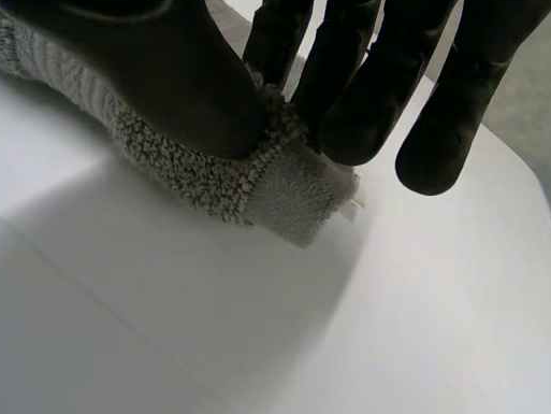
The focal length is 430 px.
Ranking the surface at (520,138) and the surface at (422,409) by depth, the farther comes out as the surface at (520,138).
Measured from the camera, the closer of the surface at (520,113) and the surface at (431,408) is the surface at (431,408).
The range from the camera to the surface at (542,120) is 52.9 centimetres.
